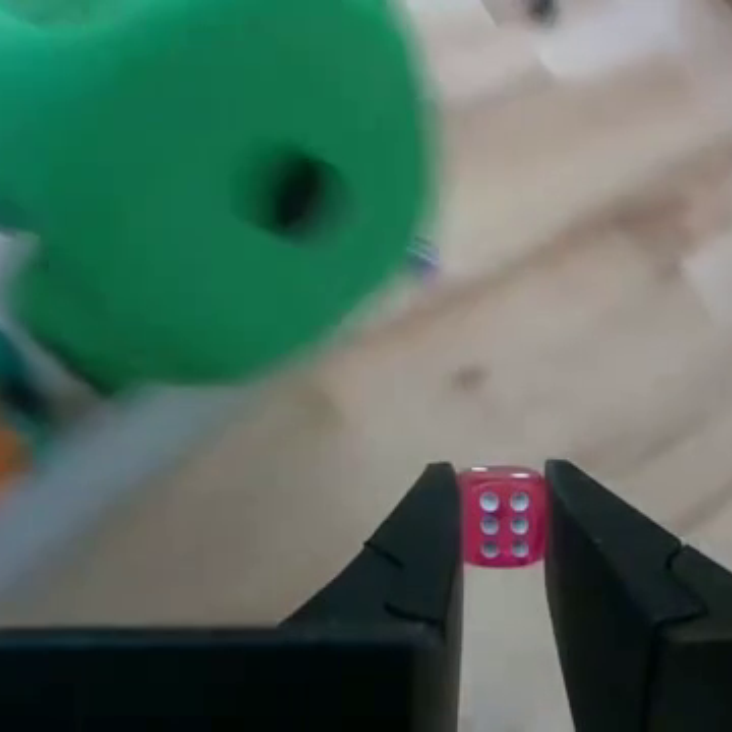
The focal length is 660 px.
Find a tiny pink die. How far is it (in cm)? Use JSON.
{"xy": [499, 517], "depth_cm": 10.6}
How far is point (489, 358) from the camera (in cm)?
34.6
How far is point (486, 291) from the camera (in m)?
0.357
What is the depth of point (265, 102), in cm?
11.0
